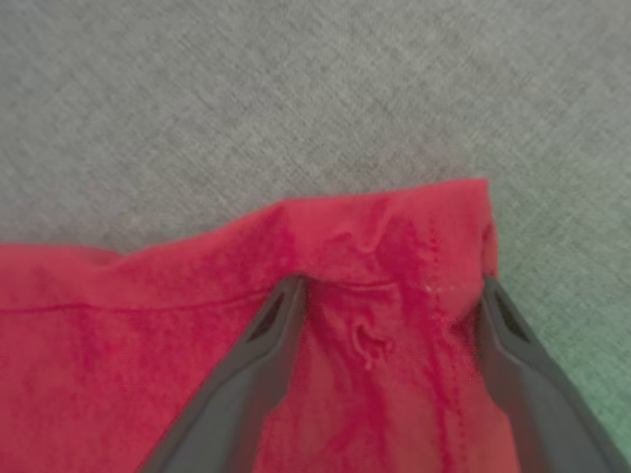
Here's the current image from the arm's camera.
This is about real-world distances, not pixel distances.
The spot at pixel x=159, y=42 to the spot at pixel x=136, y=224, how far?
0.054 metres.
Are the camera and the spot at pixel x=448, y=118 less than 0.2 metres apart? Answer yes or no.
Yes.
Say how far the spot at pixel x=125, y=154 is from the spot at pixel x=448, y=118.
0.095 metres.
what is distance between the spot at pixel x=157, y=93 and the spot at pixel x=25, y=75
0.043 metres.
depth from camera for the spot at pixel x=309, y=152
0.117 metres.
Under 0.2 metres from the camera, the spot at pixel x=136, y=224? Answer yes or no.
Yes.
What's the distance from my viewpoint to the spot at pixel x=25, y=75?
0.132 metres.
